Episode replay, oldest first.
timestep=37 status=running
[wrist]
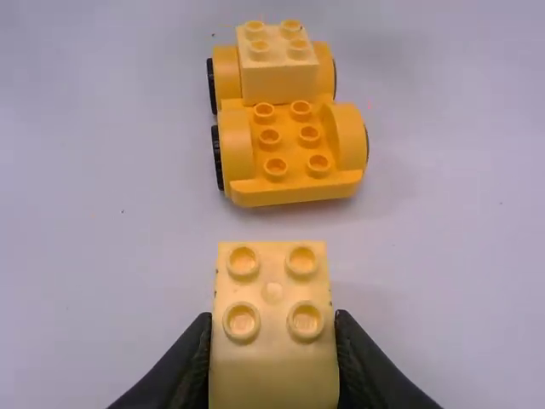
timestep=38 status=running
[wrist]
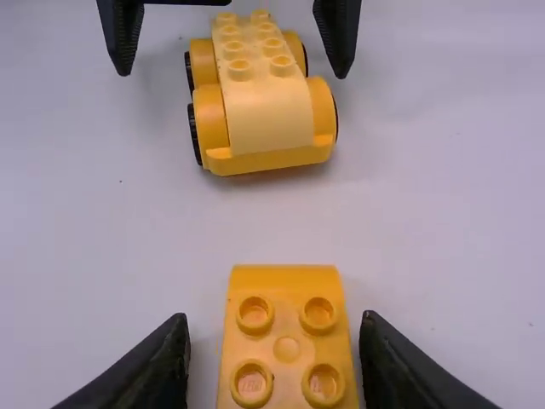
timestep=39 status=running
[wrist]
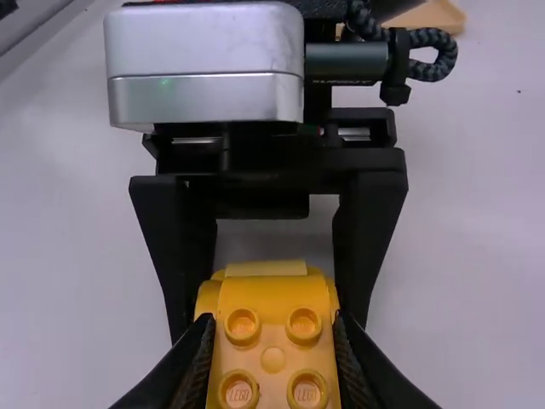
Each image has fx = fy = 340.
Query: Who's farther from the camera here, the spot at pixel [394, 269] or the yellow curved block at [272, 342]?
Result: spot at pixel [394, 269]
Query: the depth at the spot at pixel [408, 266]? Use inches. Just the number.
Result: 6.9
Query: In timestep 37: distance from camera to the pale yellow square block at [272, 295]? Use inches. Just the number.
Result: 3.6
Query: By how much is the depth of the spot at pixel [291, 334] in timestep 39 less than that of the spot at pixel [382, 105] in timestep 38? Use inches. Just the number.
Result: 4.0
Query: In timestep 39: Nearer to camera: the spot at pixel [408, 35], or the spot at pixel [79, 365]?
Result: spot at pixel [408, 35]
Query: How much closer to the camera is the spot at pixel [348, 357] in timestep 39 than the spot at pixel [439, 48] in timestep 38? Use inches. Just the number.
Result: 6.2
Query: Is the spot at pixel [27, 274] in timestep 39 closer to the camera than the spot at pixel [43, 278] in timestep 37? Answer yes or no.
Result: No
